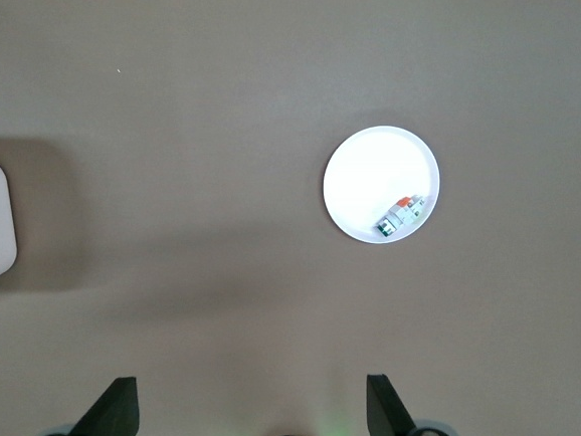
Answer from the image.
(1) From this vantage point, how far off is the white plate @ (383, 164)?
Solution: 61.7 centimeters
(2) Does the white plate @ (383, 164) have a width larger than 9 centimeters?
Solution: yes
